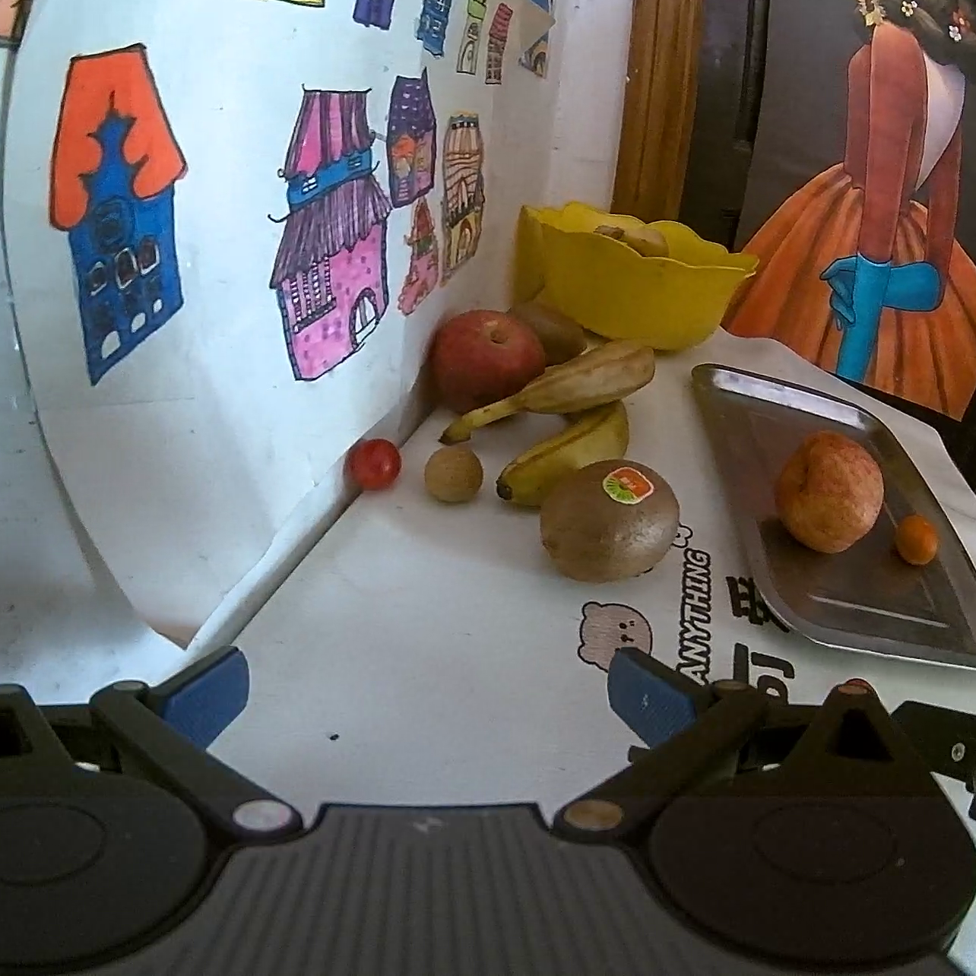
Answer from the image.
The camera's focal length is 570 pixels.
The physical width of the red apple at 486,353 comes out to 69 mm.
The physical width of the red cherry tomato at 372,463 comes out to 27 mm.
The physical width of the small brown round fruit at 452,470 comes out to 29 mm.
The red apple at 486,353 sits 321 mm from the camera.
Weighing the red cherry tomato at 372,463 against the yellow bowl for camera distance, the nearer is the red cherry tomato.
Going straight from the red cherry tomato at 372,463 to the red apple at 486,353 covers 104 mm.
